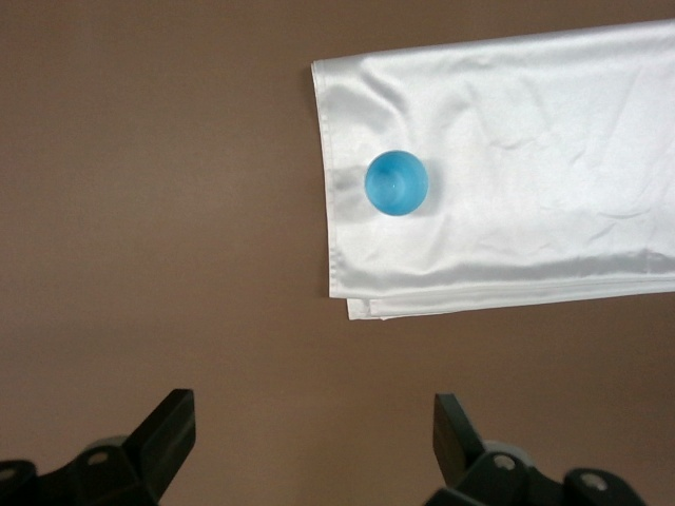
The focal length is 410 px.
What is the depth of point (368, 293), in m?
0.566
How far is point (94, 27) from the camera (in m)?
0.538
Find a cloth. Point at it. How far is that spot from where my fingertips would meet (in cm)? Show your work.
Where the fingertips would meet: at (315, 411), depth ≈ 16.4 cm
Cloth: at (542, 134), depth ≈ 54.0 cm
Ahead = object depth − fingertip depth = 54.0 − 16.4 = 37.6 cm
Right of the fingertips ≈ 27.9 cm
Down from the fingertips ≈ -22.6 cm
Total distance = √(ahead² + right² + down²) = √(37.6² + 27.9² + (-22.6)²) = 52.0 cm
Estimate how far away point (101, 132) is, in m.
0.556
